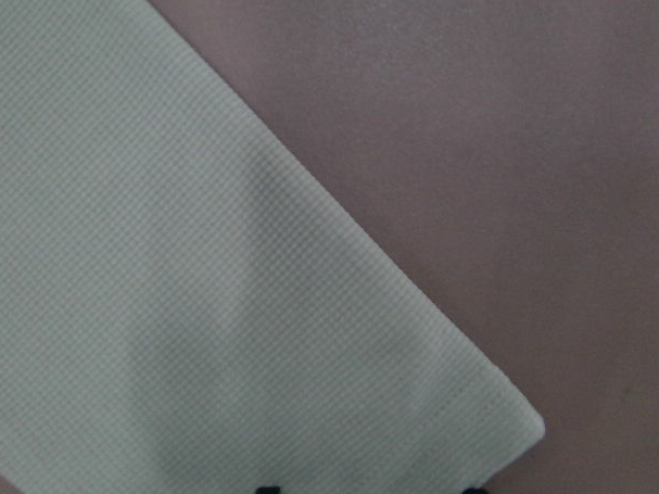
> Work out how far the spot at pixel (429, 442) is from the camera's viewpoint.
5.8 in
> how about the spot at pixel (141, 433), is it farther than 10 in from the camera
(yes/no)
No
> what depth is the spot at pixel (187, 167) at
5.8 in
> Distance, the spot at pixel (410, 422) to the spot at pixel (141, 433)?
3.2 in
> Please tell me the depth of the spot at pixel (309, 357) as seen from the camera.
5.8 in
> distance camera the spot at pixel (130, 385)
5.9 in
